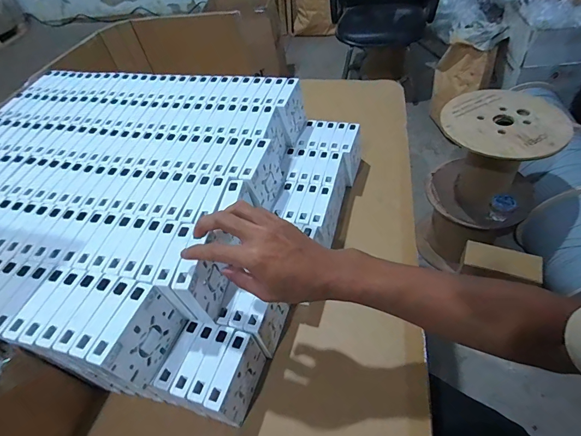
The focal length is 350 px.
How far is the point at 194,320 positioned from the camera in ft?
1.453

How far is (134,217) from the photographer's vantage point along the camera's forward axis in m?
0.458

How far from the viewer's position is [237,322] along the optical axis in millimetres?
433

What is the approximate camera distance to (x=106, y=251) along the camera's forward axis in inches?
16.78

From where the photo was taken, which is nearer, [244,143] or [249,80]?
[244,143]

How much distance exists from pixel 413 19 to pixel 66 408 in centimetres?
197.1

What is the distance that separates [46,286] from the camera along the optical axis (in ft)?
1.319

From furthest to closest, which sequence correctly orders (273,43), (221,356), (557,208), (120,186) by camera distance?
(273,43)
(557,208)
(120,186)
(221,356)

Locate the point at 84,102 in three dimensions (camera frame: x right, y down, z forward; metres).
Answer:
(-0.377, -0.211, 0.667)

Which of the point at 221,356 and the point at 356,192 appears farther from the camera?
the point at 356,192

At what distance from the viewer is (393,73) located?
195.8 cm

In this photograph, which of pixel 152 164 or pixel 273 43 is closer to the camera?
pixel 152 164

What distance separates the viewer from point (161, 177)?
0.503 meters

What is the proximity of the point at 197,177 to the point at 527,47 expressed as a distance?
5.205ft

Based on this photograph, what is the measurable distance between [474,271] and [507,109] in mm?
494

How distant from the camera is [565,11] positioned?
1335 millimetres

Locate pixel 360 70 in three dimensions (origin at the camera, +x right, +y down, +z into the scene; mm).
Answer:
(469, -985, 2303)

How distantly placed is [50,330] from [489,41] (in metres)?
1.732

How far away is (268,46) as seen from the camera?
1.957m

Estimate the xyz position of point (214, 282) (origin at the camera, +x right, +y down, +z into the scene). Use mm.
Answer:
(-94, 81, 442)

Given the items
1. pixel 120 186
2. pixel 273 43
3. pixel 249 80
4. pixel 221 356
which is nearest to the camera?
pixel 221 356

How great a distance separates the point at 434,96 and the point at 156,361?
1.837m

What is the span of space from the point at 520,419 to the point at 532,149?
0.773m
